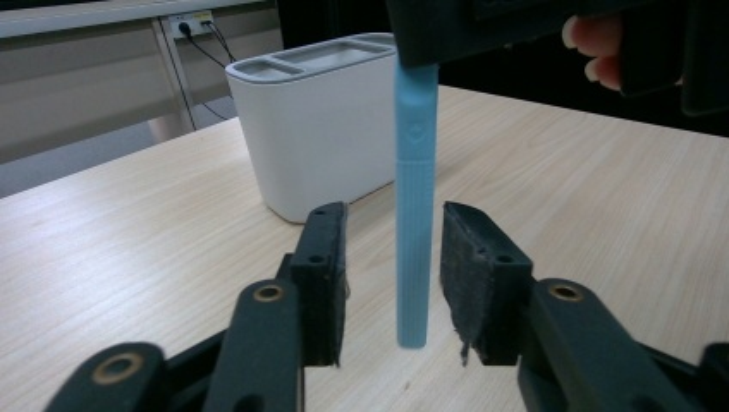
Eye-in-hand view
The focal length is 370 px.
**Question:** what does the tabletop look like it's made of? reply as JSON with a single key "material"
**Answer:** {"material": "wood"}

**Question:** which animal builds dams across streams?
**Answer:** the beaver

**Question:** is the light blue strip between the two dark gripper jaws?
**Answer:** yes, it's between them

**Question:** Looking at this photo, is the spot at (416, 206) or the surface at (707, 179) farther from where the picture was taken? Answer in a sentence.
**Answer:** Out of the spot at (416, 206) and the surface at (707, 179), the one further from the camera is the surface at (707, 179).

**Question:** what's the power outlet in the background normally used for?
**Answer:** plugging in electrical devices

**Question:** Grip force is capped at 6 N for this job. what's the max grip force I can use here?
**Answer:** The grip force limit is 6 N.

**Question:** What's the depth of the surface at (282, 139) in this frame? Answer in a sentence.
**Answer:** From where the picture was taken, the surface at (282, 139) is about 0.248 m away.

